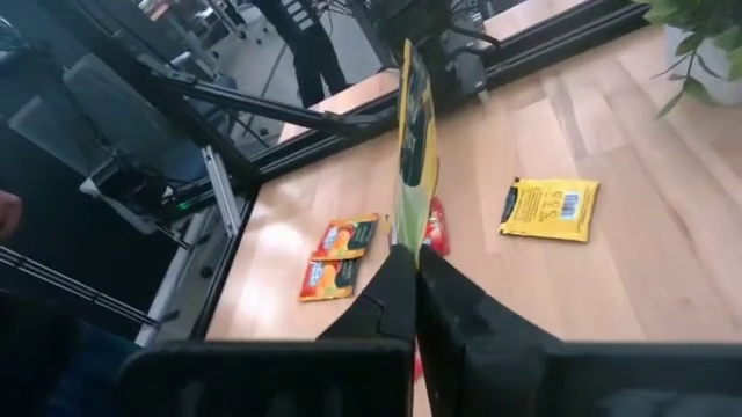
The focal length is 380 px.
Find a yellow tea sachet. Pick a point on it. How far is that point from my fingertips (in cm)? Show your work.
Where the fingertips would meet: pixel (405, 270), depth ≈ 10.9 cm
Yellow tea sachet: pixel (547, 212), depth ≈ 33.3 cm
Forward = object depth - fingertip depth = 33.3 - 10.9 = 22.4 cm
Right of the fingertips ≈ 14.8 cm
Down from the fingertips ≈ -1.3 cm
Total distance = √(forward² + right² + down²) = √(22.4² + 14.8² + (-1.3)²) = 26.9 cm
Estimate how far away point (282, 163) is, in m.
0.642
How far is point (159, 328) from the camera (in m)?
2.201
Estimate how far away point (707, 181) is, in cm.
28.2
